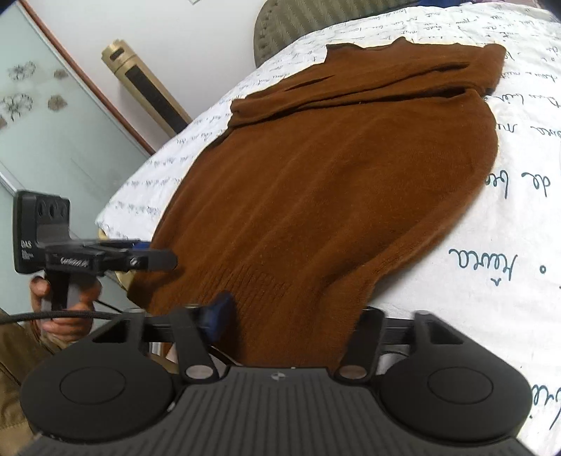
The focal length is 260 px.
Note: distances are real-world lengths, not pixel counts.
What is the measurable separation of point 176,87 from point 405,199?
1.34m

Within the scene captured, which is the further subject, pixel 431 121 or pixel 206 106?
pixel 206 106

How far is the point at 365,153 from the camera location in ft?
0.66

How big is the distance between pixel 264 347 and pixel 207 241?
5.59 inches

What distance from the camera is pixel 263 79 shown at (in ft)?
1.87

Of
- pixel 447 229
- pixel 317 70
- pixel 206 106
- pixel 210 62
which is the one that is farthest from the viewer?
pixel 206 106

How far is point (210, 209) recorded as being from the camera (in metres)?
0.28

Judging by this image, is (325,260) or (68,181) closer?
(325,260)

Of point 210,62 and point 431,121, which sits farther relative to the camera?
point 210,62

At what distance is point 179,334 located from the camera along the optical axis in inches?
2.92

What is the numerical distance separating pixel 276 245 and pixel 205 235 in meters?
0.10

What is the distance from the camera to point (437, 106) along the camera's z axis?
0.20 metres

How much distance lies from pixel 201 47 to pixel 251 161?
1127mm

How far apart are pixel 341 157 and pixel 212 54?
4.021ft

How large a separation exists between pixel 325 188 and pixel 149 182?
464 millimetres

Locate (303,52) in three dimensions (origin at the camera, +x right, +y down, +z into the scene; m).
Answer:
(0.072, -0.491, 0.576)

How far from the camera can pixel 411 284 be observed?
12.9 cm

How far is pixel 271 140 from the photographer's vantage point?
1.049ft

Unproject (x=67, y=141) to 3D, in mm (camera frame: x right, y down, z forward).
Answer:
(-848, -379, 756)

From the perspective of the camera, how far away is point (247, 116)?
1.323ft

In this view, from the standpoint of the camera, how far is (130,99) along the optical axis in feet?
3.61

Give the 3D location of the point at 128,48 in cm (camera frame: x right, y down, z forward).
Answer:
(-64.8, -81.6, 79.0)

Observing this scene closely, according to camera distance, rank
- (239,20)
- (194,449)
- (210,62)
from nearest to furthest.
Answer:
(194,449), (239,20), (210,62)
